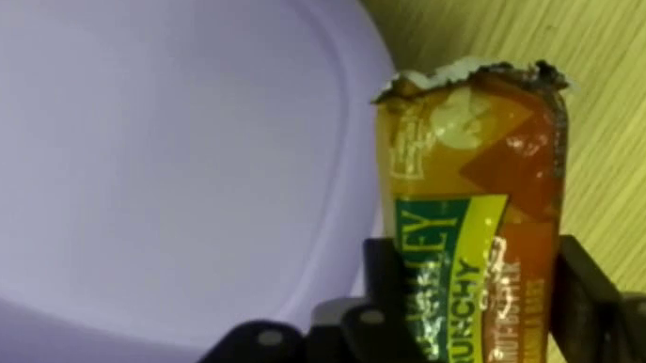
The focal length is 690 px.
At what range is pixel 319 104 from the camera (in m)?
0.237

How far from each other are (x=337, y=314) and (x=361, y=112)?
0.111m

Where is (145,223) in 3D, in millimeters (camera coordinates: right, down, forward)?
(-67, 16, 263)

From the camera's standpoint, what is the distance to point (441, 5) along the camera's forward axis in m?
0.223

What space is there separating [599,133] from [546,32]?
0.131 feet

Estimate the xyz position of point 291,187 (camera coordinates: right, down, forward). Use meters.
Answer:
(-0.011, 0.002, 0.251)

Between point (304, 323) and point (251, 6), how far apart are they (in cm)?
12.0

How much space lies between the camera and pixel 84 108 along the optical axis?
24.8cm

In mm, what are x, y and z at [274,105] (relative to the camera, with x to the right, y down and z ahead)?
(-17, -26, 239)

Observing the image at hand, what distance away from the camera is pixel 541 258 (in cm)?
15.6

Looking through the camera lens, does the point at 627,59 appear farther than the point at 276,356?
Yes

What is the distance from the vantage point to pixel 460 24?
0.736ft

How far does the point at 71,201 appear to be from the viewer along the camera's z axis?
0.262 meters

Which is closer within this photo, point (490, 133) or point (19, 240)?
point (490, 133)

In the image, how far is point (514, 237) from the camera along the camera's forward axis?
155mm

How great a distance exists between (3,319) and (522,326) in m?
0.198

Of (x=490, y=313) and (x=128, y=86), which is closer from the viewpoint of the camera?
(x=490, y=313)

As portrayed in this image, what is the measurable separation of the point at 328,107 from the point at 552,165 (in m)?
0.100

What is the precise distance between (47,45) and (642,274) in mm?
228

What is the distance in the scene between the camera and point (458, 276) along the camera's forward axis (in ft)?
0.517

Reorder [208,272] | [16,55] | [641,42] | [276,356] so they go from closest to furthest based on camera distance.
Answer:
1. [276,356]
2. [641,42]
3. [16,55]
4. [208,272]

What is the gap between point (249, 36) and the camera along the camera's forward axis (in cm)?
23.0

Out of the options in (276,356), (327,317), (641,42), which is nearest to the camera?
(276,356)
